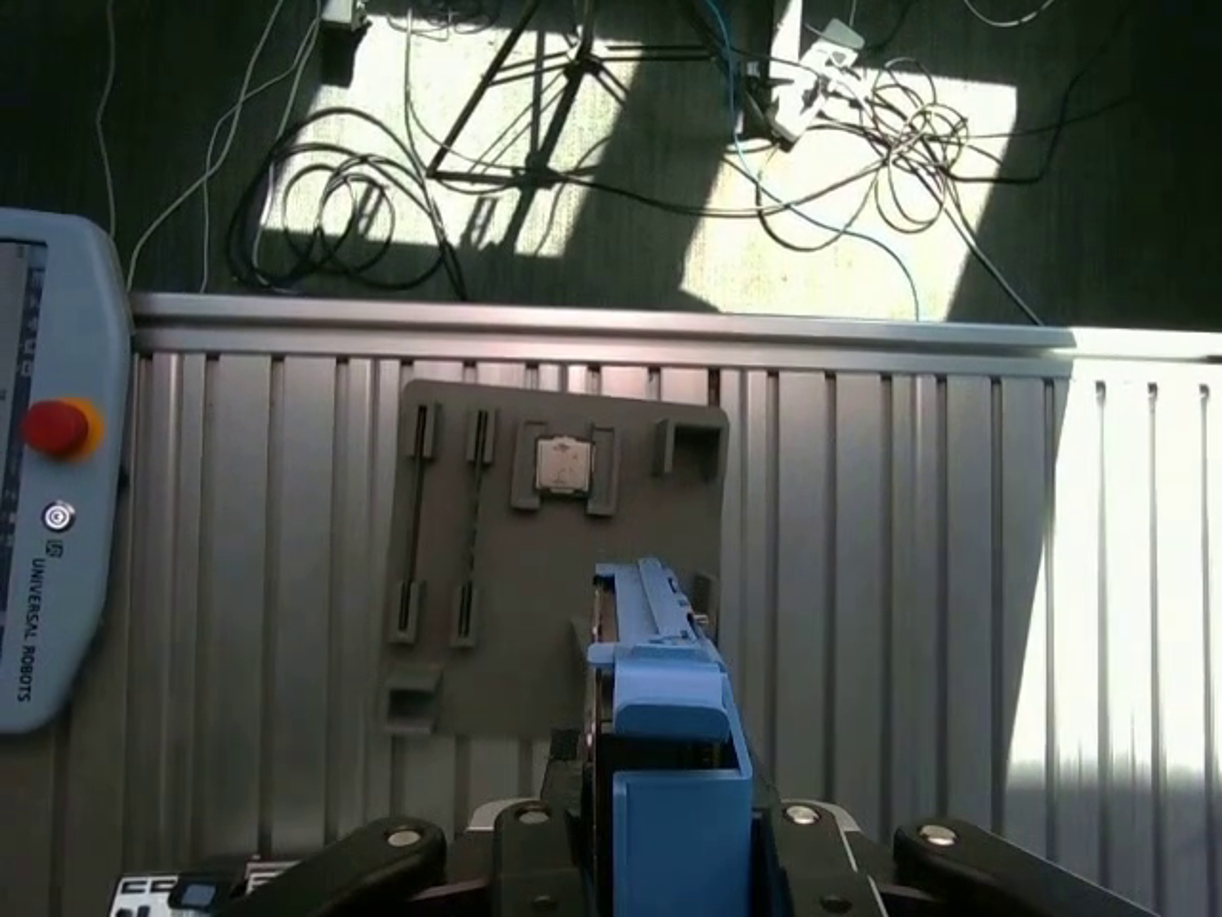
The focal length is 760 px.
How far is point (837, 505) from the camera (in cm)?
50.8
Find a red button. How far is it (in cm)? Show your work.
Pixel: (52, 425)
Edges: (55, 400), (55, 455)
Size in pixels = 455 - 400 = 55 px
True size ≈ 3.0 cm
Distance from the camera = focal length × true size / size in pixels = 760 × 3.0 / 55 = 41.5 cm
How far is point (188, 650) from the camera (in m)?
0.462
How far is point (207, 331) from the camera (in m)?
0.470
